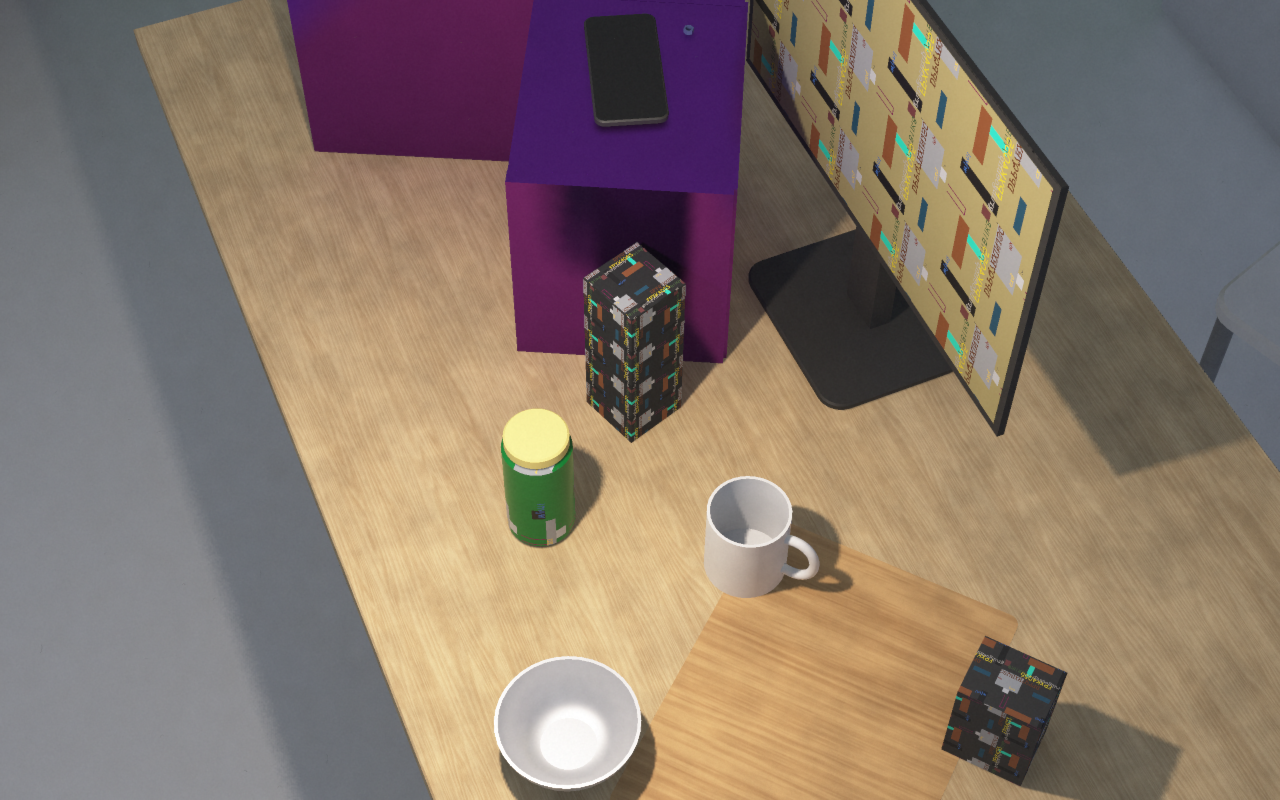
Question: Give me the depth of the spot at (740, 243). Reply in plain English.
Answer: Roughly 222 cm from the viewpoint.

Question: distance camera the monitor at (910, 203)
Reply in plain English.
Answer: About 190 cm from the camera.

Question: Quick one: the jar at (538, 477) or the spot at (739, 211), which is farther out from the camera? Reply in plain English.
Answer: The spot at (739, 211) is more distant.

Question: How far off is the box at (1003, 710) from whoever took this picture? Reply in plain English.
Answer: Roughly 174 cm from the viewpoint.

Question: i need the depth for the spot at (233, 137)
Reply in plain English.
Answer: The depth is 232 cm.

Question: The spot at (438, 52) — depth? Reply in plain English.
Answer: It's roughly 216 cm from the lens.

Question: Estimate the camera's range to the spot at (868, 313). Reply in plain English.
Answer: 212 cm or so.

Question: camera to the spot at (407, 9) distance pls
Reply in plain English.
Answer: 211 cm, roughly.

